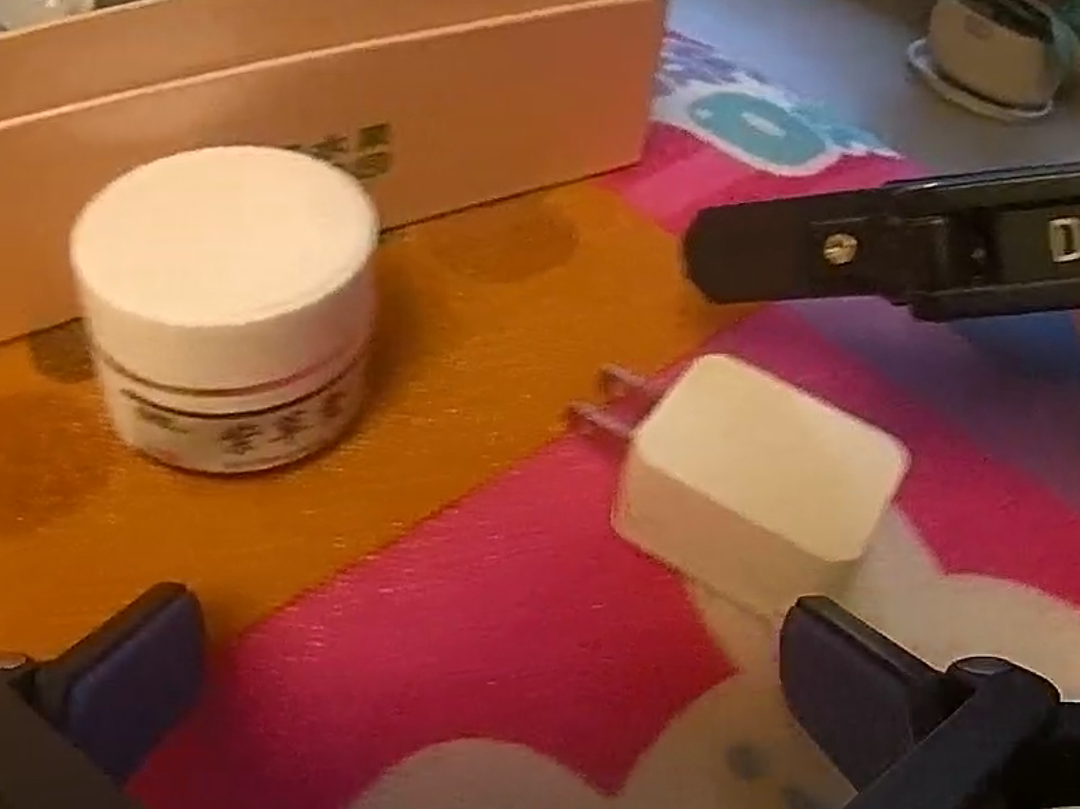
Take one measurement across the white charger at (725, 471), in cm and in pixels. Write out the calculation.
Physical span: about 4.0 cm
Endpoints: (675, 571), (774, 376)
Span in the image = sqrt((774 - 675)^2 + (571 - 376)^2) = 219 px
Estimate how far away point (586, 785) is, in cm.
14.5
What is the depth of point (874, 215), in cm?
15.7
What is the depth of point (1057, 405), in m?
0.212
